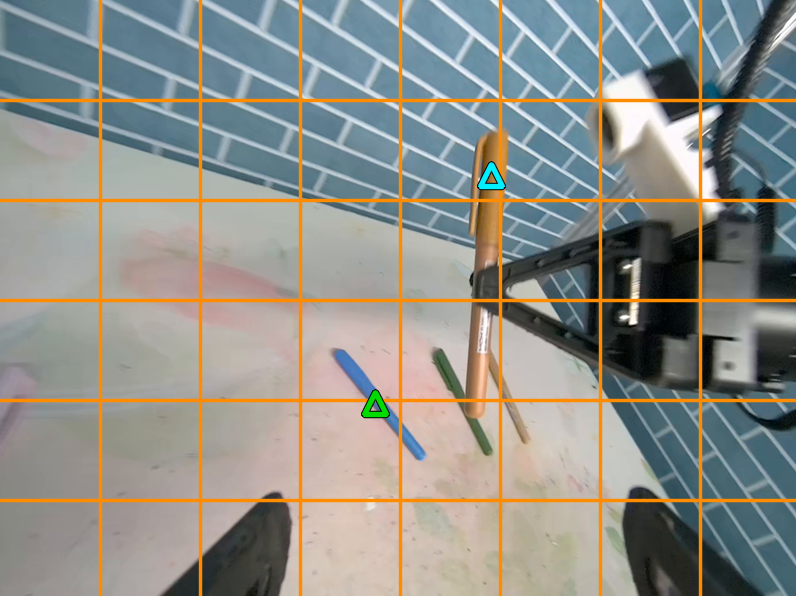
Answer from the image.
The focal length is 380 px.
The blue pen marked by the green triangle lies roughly 13.0 in from the fingertips.
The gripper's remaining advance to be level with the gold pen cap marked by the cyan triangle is 4.7 in.
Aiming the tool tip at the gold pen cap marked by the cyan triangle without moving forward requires 0.8 in right and 2.0 in up.
